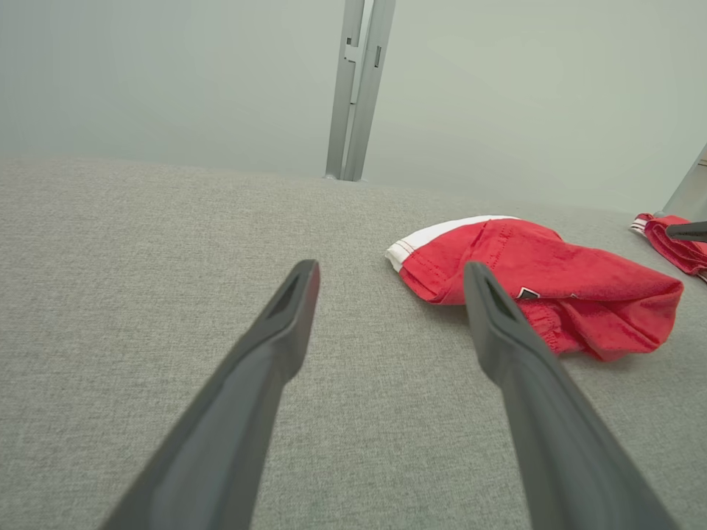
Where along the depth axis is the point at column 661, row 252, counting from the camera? 17.2 inches
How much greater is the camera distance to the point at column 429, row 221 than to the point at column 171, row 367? 7.1 inches
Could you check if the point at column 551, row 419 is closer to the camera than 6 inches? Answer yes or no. Yes
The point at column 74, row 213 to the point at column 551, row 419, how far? 14.4 inches
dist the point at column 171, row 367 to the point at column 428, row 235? 7.9 inches
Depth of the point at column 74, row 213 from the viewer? 11.9 inches
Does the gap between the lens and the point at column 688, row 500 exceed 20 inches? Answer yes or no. No
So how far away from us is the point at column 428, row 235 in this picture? 11.5 inches
